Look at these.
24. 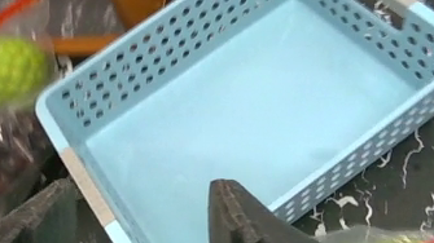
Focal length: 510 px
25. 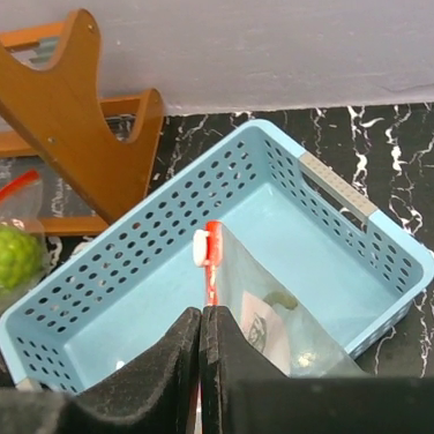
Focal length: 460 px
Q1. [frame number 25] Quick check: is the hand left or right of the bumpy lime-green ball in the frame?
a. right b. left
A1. a

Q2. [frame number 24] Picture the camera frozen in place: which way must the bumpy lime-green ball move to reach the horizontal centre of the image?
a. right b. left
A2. a

